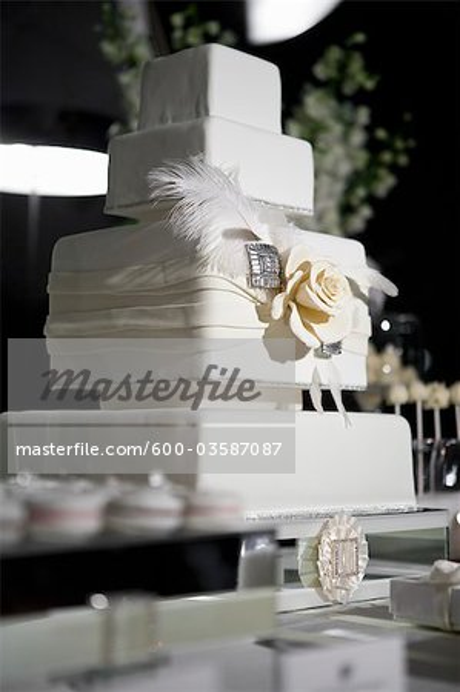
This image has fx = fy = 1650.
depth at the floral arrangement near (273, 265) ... 1.6 m
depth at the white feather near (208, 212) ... 1.6 m
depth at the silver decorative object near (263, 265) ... 1.6 m
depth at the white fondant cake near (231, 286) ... 1.6 m
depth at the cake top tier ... 1.7 m
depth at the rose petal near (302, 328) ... 1.6 m
